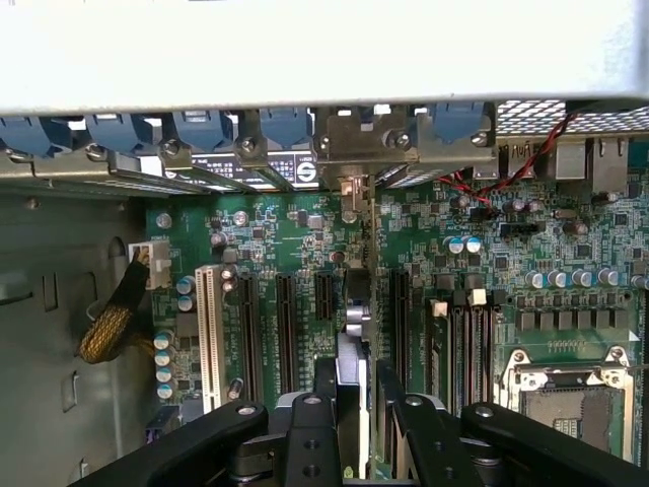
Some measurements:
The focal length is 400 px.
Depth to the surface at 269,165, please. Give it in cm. 11.4 cm from the camera.
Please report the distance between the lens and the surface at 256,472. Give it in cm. Close to 9.2 cm.
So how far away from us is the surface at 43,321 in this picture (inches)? The camera is 5.8 in from the surface at 43,321.
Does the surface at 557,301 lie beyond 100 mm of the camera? Yes.
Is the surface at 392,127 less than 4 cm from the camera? No.
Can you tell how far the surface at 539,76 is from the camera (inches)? I'd estimate 2.5 in.
